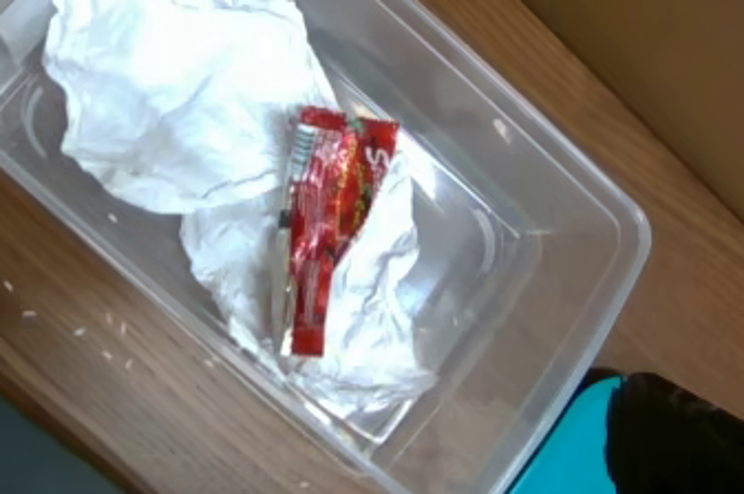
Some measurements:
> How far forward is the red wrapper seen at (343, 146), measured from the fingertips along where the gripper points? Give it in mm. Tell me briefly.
288 mm from the fingertips.
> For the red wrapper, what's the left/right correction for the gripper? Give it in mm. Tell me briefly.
Close to 40 mm to the right.
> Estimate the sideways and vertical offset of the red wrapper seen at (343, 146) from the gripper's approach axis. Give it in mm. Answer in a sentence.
It's 40 mm to the right and 103 mm down.
